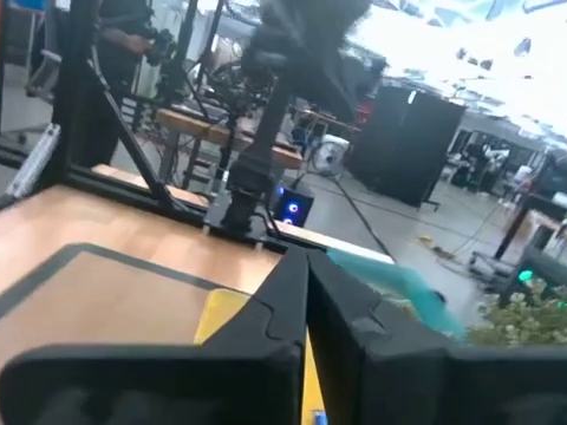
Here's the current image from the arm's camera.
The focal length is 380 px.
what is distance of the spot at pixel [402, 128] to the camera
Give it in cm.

Approx. 529.9 cm

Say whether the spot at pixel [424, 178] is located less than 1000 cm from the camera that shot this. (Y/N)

Y

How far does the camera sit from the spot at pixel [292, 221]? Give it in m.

Approx. 2.959 m

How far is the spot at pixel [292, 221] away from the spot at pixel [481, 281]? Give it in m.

Approx. 2.204 m

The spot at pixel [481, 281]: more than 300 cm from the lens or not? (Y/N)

Y

